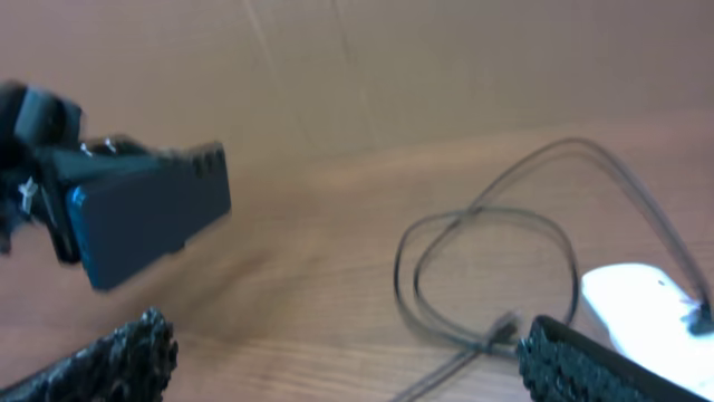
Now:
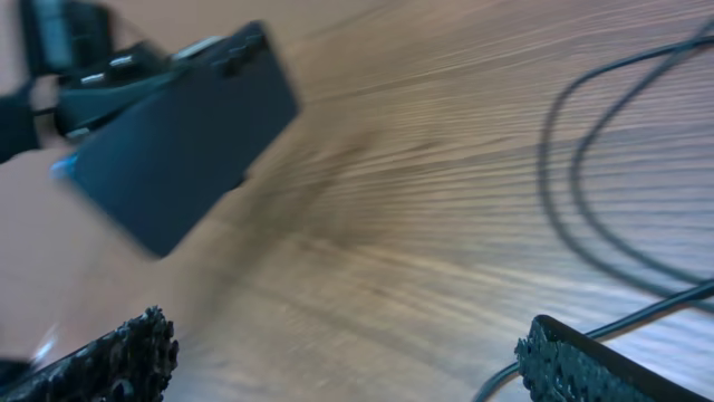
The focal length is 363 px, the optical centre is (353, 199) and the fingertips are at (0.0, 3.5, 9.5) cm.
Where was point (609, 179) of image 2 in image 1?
[438, 281]
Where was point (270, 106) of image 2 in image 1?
[212, 202]
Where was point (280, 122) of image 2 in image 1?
[214, 214]
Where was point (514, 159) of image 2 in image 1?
[378, 271]
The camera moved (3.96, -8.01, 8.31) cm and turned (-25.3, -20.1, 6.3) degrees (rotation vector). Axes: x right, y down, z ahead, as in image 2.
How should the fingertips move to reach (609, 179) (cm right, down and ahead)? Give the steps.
Same point in image 1: (438, 281)
Lens distortion: small
Without the rotation = (438, 281) rotated by (25.3, 20.1, -6.3) degrees = (595, 97)
Parallax in y = 97 - 179 = -82 px
Pixels from centre = 97 - 199 = -102 px
Depth = (focal length × move down - pixels from centre × move ahead) / parallax = (363 × (-8.01) - (-102) × 8.31) / (-82) = (-2907.63 - (-847.62)) / (-82) = -2060.01 / (-82) = 25.1 cm
Right of the camera ≈ 17.9 cm
Down from the camera ≈ -1.4 cm
Offset = (right, down, depth) - fingertips = (17.9, -1.4, 25.1) - (0.0, 3.5, 9.5) = (17.9, -4.9, 15.6) cm
Is that point where the fingertips would close? no
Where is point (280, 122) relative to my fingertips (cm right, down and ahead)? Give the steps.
Same point in image 1: (214, 214)
Lens distortion: small
Without the rotation = (214, 214) rotated by (25.3, 20.1, -6.3) degrees = (338, 58)
Parallax in y = 58 - 122 = -64 px
Pixels from centre = 58 - 199 = -141 px
Depth = (focal length × move down - pixels from centre × move ahead) / parallax = (363 × (-8.01) - (-141) × 8.31) / (-64) = (-2907.63 - (-1171.71)) / (-64) = -1735.92 / (-64) = 27.1 cm
Right of the camera = (x - centre x) × depth / focal length = (280 - 353) × 27.1 / 363 = -5.4 cm
Down from the camera = (y - centre y) × depth / focal length = (122 - 199) × 27.1 / 363 = -5.7 cm
Offset = (right, down, depth) - fingertips = (-5.4, -5.7, 27.1) - (0.0, 3.5, 9.5) = (-5.4, -9.2, 17.6) cm
Is that point where the fingertips would close? no
